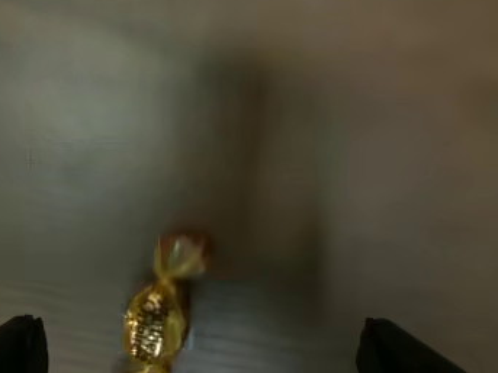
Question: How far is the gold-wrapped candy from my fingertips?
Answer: 0.039 m

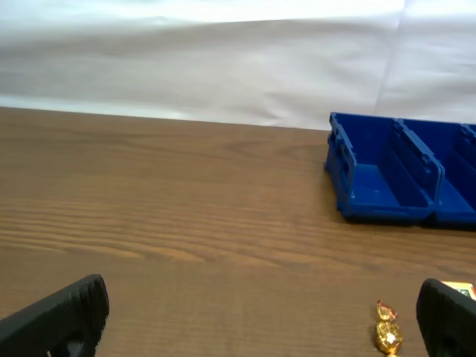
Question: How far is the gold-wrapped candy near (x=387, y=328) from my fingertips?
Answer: 0.213 m

